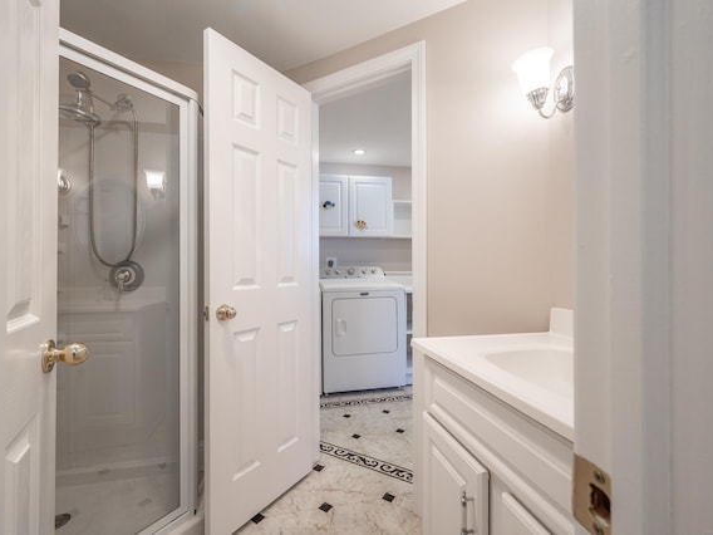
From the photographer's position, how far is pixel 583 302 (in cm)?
30

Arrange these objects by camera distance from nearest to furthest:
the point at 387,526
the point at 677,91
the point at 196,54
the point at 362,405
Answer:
1. the point at 677,91
2. the point at 387,526
3. the point at 196,54
4. the point at 362,405

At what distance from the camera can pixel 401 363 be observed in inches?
119

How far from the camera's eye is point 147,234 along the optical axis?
146 cm

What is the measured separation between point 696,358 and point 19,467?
0.89 meters

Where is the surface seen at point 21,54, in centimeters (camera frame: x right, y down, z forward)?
(-57, -36, 54)

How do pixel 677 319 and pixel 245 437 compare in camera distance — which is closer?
pixel 677 319

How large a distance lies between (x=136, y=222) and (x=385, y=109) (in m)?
1.95

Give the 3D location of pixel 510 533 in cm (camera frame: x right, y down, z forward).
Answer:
(32, 56, 70)

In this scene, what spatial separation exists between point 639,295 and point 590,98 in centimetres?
17

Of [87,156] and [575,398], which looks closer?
[575,398]

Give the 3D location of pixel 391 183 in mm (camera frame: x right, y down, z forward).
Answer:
(382, -953, 3761)

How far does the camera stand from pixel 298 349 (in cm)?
170

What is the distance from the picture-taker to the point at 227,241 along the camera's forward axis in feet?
4.34

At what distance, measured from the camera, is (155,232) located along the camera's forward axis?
147 cm

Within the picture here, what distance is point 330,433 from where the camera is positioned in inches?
87.3

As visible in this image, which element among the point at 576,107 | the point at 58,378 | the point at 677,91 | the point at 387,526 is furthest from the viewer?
the point at 387,526

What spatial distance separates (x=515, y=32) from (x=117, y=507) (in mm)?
2508

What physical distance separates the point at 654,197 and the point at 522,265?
123 centimetres

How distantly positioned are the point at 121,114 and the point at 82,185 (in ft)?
1.11

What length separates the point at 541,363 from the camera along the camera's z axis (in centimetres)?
110

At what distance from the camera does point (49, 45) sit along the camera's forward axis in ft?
2.18
